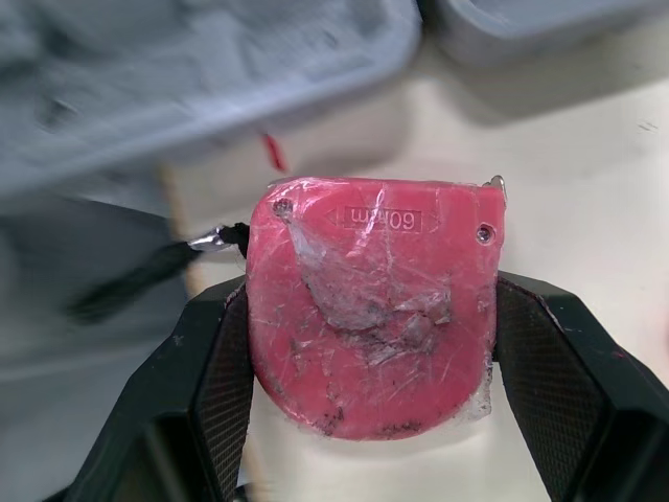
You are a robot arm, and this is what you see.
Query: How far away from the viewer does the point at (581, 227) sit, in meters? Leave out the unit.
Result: 0.110
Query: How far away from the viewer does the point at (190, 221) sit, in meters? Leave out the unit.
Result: 0.102
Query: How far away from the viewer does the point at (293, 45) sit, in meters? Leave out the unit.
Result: 0.100
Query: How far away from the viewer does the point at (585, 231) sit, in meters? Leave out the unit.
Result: 0.110
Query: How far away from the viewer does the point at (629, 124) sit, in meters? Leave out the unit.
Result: 0.114
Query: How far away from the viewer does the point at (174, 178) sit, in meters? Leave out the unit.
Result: 0.104
